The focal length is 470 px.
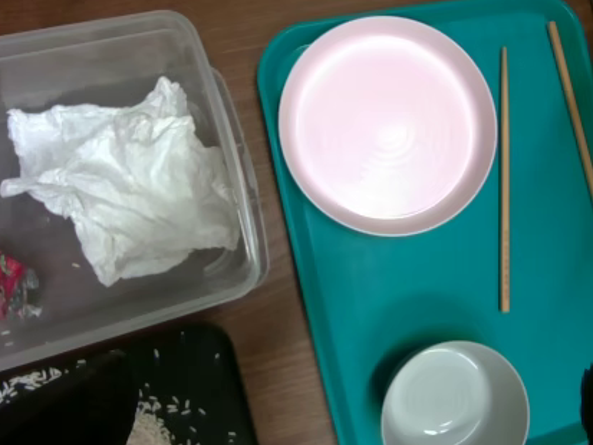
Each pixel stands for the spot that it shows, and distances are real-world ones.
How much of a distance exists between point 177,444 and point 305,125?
10.86 inches

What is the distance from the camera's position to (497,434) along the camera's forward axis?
0.367 metres

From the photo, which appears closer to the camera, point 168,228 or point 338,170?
point 168,228

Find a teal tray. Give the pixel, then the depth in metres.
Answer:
[576, 310], 0.401 metres

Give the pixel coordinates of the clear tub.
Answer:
[72,32]

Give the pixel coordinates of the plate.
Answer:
[386, 122]

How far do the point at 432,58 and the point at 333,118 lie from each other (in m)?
0.103

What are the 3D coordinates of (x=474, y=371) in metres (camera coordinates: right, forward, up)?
(0.151, 0.382, -0.127)

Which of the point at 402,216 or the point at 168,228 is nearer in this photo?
the point at 168,228

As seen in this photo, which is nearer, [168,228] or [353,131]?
[168,228]

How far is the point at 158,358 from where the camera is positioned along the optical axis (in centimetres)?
38.8

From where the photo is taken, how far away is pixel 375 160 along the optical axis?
1.304 ft

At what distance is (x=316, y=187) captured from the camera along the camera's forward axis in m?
0.393

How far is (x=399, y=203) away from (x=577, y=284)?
187mm

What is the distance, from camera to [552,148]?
40.6 cm

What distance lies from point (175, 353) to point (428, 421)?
0.713 ft

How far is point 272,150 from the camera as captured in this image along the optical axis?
391 millimetres

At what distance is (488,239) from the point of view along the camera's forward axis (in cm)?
40.1

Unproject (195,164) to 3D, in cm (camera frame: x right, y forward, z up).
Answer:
(-7.4, 36.1, 4.4)

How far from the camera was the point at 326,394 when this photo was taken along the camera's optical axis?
1.264 feet

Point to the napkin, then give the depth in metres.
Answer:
(124, 181), 0.360 metres
